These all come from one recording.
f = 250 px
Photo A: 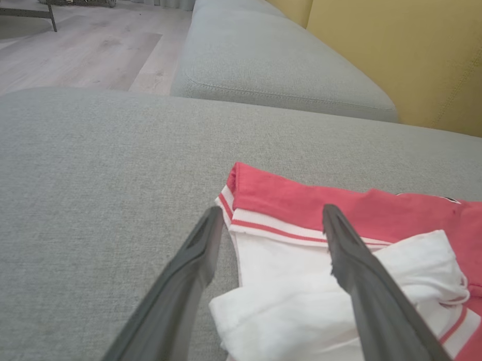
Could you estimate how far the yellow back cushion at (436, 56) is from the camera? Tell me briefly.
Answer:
55.0 centimetres or so.
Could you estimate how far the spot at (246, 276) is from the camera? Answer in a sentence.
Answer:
That's 14.3 centimetres.
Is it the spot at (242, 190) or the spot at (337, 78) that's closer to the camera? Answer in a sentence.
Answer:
The spot at (242, 190) sits closer.
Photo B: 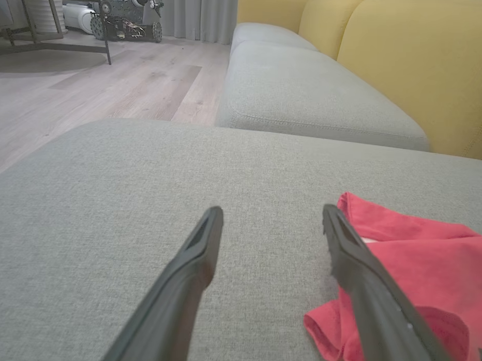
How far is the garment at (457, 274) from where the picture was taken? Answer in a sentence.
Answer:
The garment at (457, 274) sits about 15.0 centimetres away.
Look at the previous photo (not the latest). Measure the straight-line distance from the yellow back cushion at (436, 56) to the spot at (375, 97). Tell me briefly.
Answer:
16.7 centimetres or so.
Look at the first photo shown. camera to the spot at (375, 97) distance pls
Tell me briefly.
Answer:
Around 60.0 centimetres.
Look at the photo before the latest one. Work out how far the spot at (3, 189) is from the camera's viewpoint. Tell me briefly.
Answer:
Estimated at 20.1 centimetres.
